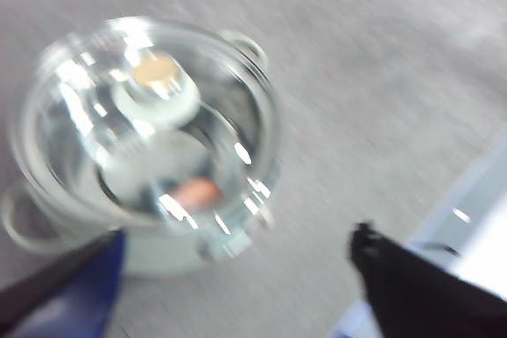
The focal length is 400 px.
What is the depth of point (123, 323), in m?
0.401
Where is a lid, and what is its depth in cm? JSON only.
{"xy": [142, 95], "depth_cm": 31.9}
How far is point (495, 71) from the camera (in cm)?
67.5
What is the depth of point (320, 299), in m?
0.439
